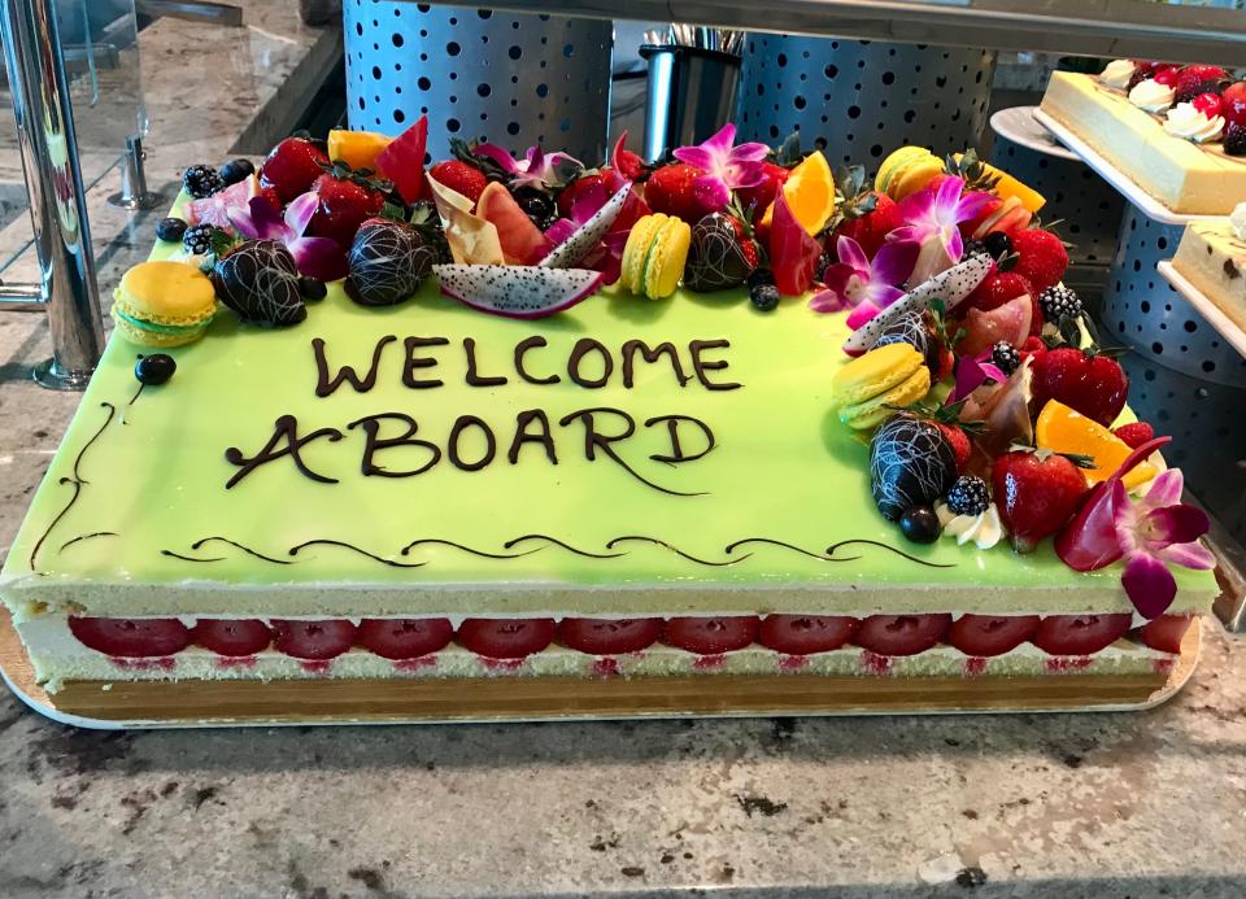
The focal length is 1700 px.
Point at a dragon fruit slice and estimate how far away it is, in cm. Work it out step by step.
Position in the image: (518, 288)
Edges: (441, 286), (597, 289)
Apparent size = sqrt((597 - 441)**2 + (289 - 286)**2) = 156 px
Actual size ~ 6.7 cm
Depth = focal length * actual size / apparent size = 1700 * 6.7 / 156 = 73.0 cm
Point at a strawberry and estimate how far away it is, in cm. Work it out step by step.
Position in the image: (131, 636)
Edges: (70, 631), (190, 638)
Apparent size = sqrt((190 - 70)**2 + (638 - 631)**2) = 120 px
Actual size ~ 4.3 cm
Depth = focal length * actual size / apparent size = 1700 * 4.3 / 120 = 60.9 cm
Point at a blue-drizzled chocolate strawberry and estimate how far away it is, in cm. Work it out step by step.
Position in the image: (909, 465)
Edges: (896, 519), (920, 419)
Apparent size = sqrt((920 - 896)**2 + (519 - 419)**2) = 103 px
Actual size ~ 3.8 cm
Depth = focal length * actual size / apparent size = 1700 * 3.8 / 103 = 62.7 cm
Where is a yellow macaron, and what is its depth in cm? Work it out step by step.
Position in the image: (164, 304)
Edges: (113, 310), (216, 296)
Apparent size = sqrt((216 - 113)**2 + (310 - 296)**2) = 104 px
Actual size ~ 4.2 cm
Depth = focal length * actual size / apparent size = 1700 * 4.2 / 104 = 68.7 cm
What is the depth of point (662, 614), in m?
0.619
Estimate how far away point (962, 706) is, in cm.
65.1
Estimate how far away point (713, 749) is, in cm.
63.0
